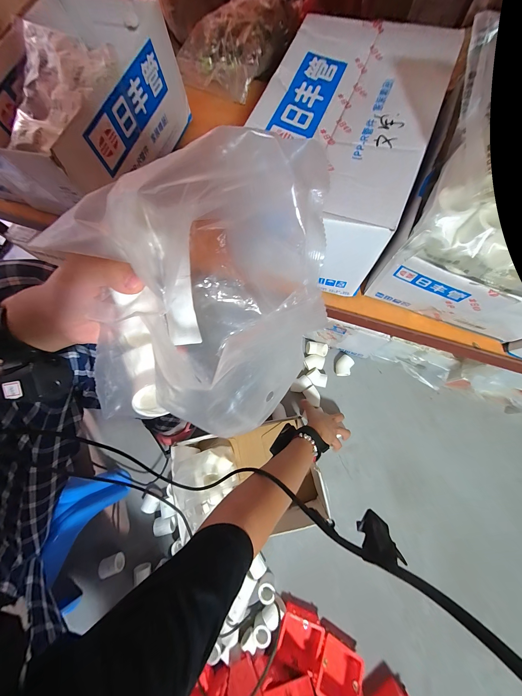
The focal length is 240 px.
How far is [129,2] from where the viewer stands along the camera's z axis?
14.35 inches

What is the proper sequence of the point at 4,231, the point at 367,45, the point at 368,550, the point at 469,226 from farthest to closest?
the point at 4,231 → the point at 367,45 → the point at 469,226 → the point at 368,550

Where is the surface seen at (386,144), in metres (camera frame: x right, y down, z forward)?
(0.138, -0.223, 0.264)

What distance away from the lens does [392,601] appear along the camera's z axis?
1.593 ft

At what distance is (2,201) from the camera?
0.48 meters

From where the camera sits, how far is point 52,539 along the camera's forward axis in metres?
0.44

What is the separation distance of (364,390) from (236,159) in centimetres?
63.4

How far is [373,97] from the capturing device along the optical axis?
0.940ft

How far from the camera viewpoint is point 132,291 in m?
0.16

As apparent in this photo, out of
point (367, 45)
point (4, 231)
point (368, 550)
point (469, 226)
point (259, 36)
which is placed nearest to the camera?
point (368, 550)

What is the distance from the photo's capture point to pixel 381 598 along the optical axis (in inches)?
19.58

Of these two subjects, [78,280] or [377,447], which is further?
[377,447]

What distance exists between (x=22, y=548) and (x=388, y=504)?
26.77 inches

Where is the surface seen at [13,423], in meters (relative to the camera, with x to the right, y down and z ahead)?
(-0.313, 0.095, 0.304)

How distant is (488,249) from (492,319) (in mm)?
114

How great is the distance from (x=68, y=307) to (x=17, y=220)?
491 millimetres

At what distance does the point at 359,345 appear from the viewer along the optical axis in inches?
23.10

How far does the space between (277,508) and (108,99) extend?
22.70 inches

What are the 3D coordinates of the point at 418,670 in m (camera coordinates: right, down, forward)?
(0.319, 0.654, 0.490)

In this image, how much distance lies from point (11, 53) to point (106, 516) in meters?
0.90

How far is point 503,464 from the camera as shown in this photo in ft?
1.80

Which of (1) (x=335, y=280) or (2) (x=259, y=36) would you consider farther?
(2) (x=259, y=36)
